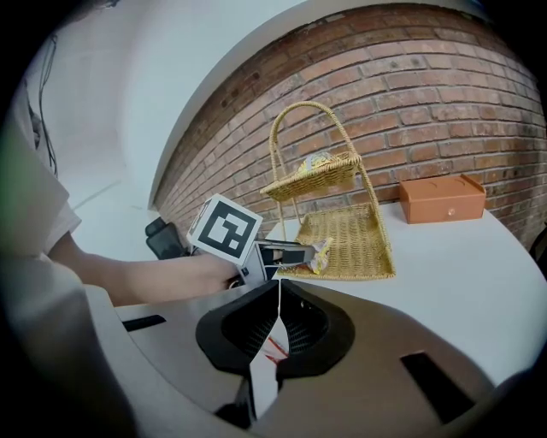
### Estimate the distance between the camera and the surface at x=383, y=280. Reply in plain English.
Close to 19.2 centimetres.

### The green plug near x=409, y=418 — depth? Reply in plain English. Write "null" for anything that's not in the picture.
null

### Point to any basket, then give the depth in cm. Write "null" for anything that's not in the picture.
x=342, y=232, 34.3 centimetres

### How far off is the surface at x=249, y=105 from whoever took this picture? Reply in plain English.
I'd say 41.9 centimetres.

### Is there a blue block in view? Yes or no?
no

